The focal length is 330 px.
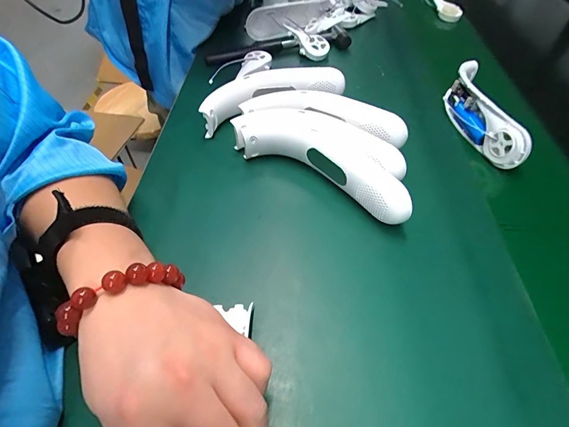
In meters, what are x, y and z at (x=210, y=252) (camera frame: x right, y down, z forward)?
(-0.086, 0.045, 0.387)

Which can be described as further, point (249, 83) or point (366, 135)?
point (249, 83)

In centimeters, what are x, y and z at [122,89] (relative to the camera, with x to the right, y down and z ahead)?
(-56.6, -43.2, 115.9)

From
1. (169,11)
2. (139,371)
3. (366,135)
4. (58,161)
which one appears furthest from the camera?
(169,11)

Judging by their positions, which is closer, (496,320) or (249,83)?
(496,320)

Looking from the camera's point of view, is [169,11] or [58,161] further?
[169,11]

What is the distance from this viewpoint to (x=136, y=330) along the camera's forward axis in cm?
19.1

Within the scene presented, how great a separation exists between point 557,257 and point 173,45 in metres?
0.632

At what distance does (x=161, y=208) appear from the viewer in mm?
392

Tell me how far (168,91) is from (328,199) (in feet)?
1.302

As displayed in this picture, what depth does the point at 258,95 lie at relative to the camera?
17.03 inches

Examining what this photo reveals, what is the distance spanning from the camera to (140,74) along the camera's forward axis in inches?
23.49

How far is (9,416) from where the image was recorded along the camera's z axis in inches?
7.75

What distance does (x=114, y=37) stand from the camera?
589 mm

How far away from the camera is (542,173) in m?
0.376

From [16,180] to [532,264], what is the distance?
0.533 m

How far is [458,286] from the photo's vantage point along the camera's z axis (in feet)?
1.001

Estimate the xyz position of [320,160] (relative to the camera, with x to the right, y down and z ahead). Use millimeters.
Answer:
(39, -58, 363)

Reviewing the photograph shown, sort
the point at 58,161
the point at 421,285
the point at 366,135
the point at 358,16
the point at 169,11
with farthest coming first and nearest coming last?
the point at 358,16, the point at 169,11, the point at 366,135, the point at 421,285, the point at 58,161

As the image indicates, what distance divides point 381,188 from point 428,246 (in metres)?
0.078

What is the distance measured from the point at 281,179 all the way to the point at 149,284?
21.2cm

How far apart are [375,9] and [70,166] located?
24.97 inches

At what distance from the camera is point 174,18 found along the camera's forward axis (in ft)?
1.781
